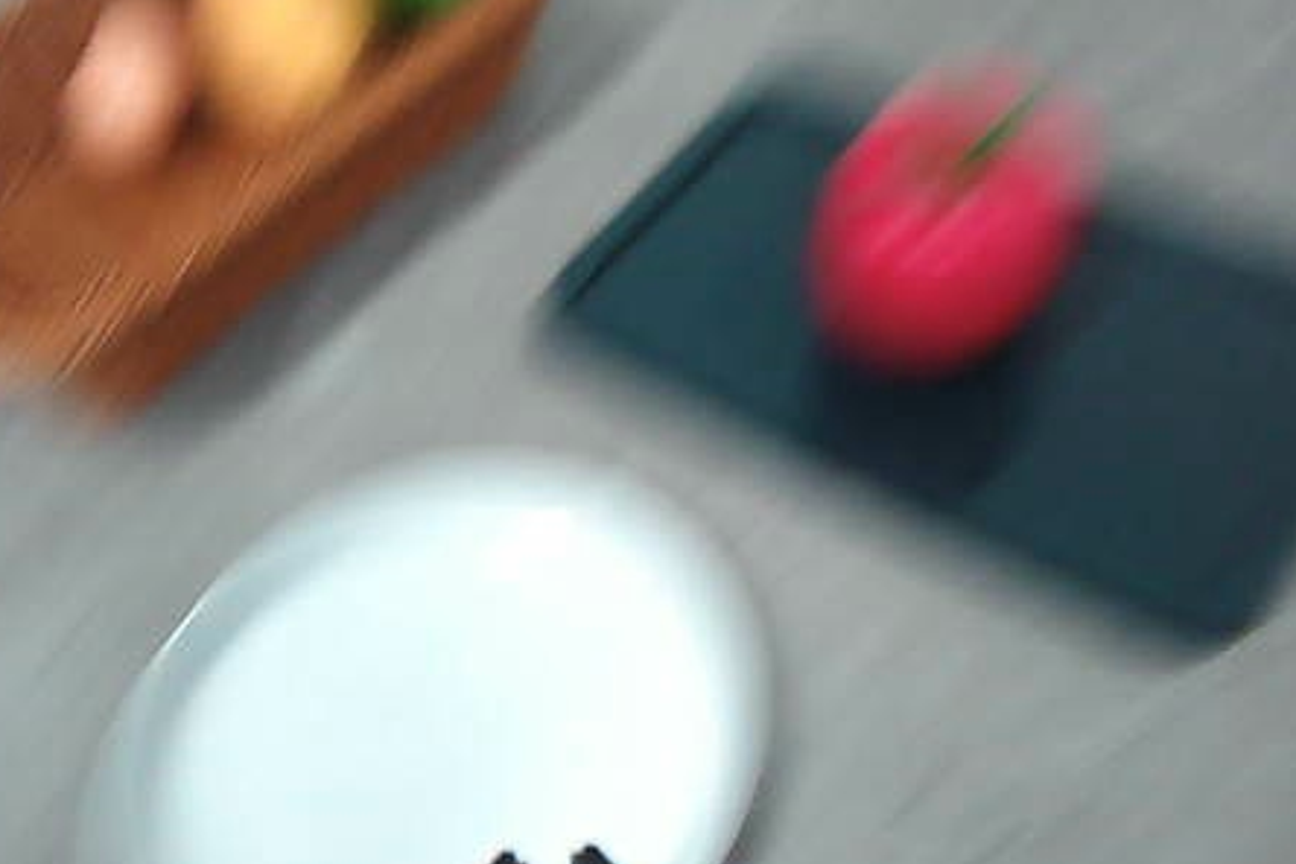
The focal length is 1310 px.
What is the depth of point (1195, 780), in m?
0.36
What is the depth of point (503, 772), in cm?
38.6
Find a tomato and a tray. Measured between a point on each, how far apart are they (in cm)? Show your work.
Tomato: at (941, 217), depth ≈ 40.4 cm
Tray: at (1166, 436), depth ≈ 42.3 cm
Gap across the image ≈ 10.1 cm
Depth gap = 42.3 - 40.4 = 1.9 cm
Straight-line distance = √(gap across the image² + depth gap²) = √(10.1² + 1.9²) = 10.3 cm
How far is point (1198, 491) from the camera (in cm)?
40.8
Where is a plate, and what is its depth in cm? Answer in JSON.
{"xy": [433, 725], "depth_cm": 39.8}
